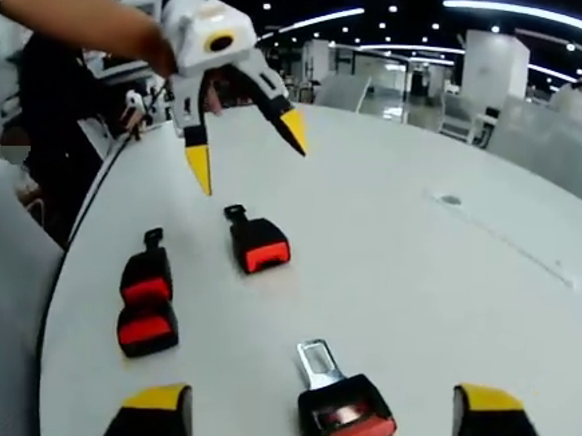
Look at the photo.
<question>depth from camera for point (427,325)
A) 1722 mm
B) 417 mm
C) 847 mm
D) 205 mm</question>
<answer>D) 205 mm</answer>
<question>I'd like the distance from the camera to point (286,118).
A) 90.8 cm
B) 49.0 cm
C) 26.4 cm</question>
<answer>C) 26.4 cm</answer>
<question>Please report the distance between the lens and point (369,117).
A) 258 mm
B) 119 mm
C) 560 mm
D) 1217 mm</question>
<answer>D) 1217 mm</answer>
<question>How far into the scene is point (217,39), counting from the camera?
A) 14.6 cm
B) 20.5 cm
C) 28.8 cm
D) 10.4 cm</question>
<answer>B) 20.5 cm</answer>
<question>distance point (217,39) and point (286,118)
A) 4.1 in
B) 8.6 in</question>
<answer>A) 4.1 in</answer>
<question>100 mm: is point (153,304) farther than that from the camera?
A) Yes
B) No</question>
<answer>A) Yes</answer>
